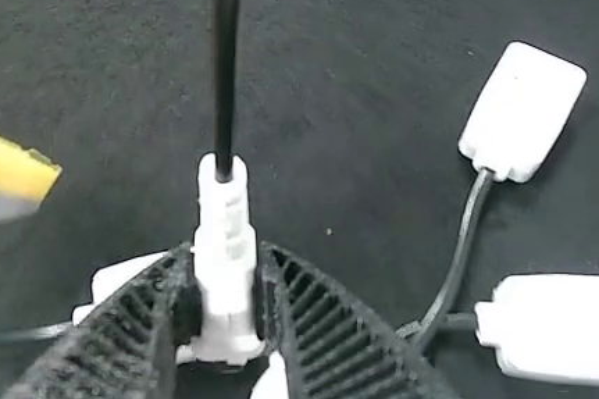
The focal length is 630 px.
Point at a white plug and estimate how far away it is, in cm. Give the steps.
Location: (559, 328)
Edges: (577, 383), (581, 276)
Span in the image = sqrt((581 - 577)**2 + (383 - 276)**2) = 107 px
Real span ~ 3.2 cm
Depth = focal length * real span / span in the image = 630 * 3.2 / 107 = 18.8 cm
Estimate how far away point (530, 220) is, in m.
0.23
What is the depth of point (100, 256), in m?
0.22
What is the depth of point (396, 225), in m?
0.23
